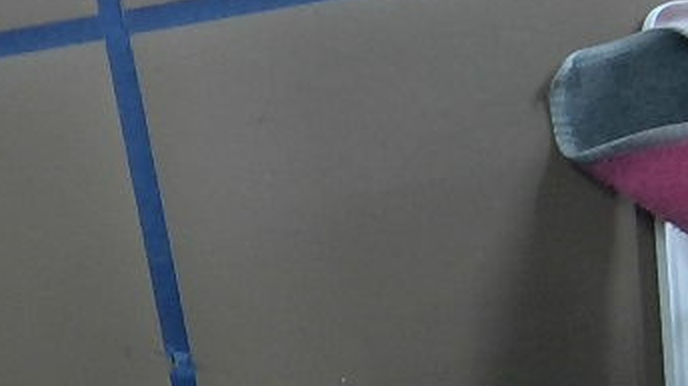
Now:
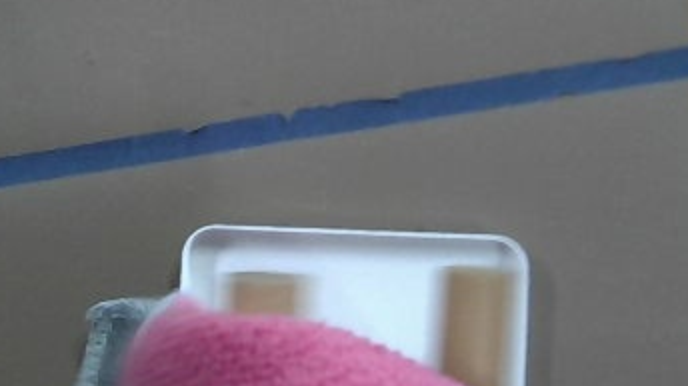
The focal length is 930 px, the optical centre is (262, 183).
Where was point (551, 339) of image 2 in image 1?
out of view
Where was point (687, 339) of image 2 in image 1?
out of view
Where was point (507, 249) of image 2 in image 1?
out of view
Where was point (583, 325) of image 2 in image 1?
out of view
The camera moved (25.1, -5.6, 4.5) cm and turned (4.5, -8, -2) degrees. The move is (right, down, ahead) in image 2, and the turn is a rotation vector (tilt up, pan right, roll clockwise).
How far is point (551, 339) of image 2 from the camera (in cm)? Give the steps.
Match in image 1: out of view, so can't triangulate
Estimated depth: about 29.2 cm
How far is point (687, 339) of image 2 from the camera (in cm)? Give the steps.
Match in image 1: out of view, so can't triangulate
Estimated depth: about 28.8 cm
